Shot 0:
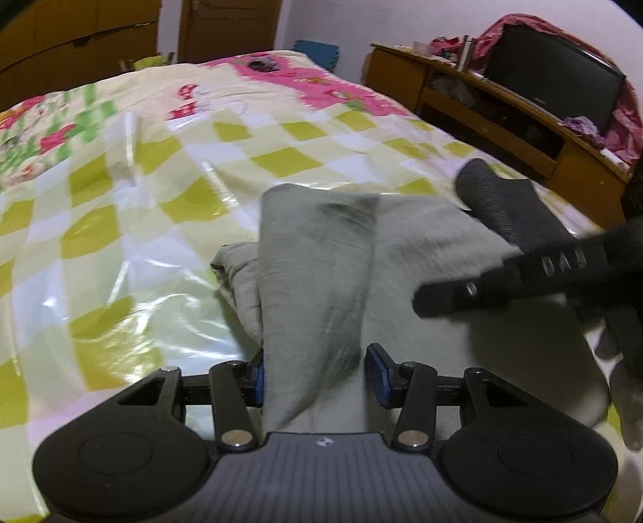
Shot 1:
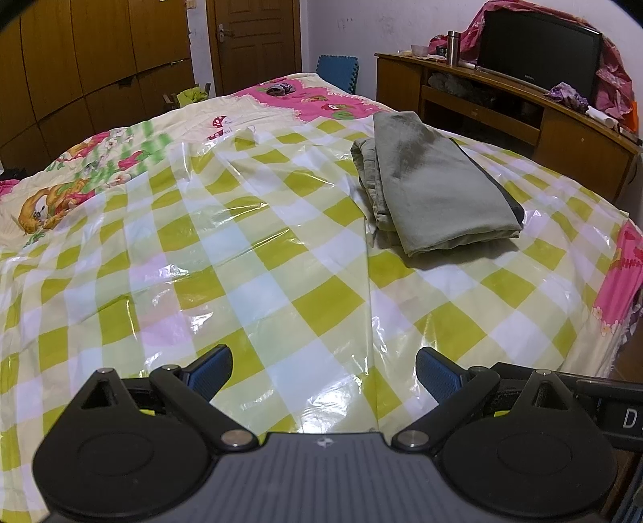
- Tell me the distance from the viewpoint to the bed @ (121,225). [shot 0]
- 0.199 m.
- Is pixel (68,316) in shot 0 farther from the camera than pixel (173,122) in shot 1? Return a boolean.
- False
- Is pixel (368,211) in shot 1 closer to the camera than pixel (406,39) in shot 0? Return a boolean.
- True
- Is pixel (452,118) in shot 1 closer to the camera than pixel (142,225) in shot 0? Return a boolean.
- False
